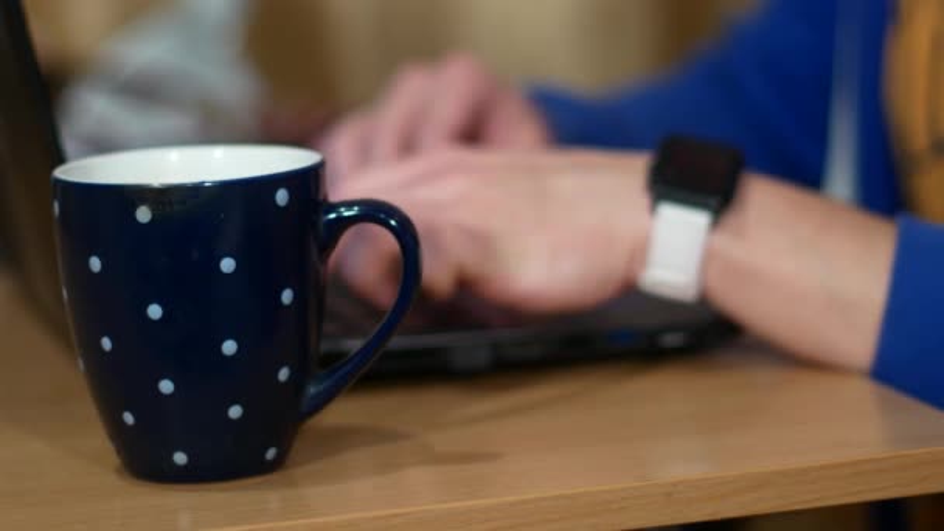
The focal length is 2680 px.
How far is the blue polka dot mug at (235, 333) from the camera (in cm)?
88.5
